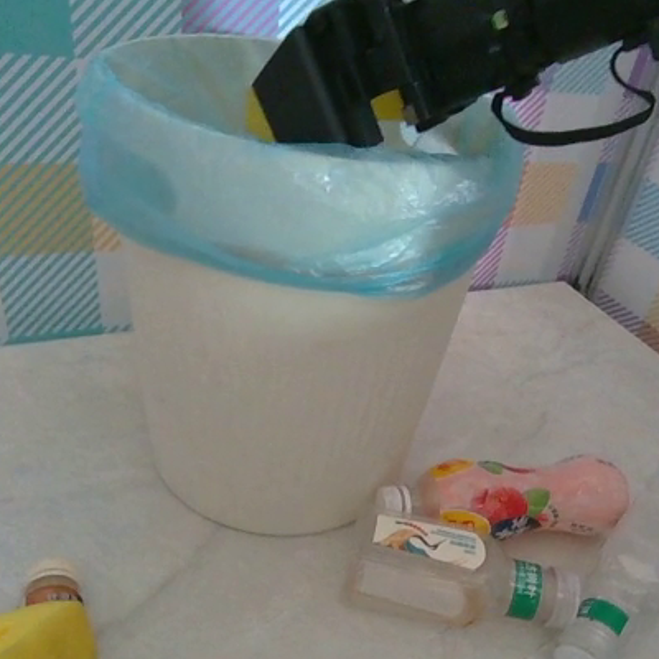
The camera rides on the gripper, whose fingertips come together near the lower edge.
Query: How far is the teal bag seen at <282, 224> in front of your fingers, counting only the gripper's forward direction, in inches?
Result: 9.9 inches
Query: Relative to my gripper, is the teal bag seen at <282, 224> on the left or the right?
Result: left
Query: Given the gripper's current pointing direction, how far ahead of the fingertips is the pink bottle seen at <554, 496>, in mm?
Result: 348 millimeters
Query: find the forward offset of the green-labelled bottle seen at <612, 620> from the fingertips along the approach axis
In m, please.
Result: 0.254 meters
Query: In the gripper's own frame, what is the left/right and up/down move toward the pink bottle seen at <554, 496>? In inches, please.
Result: right: 5.1 inches / down: 8.8 inches
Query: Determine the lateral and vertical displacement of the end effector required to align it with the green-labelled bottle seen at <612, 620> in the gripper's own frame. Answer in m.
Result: right: 0.151 meters / down: 0.257 meters
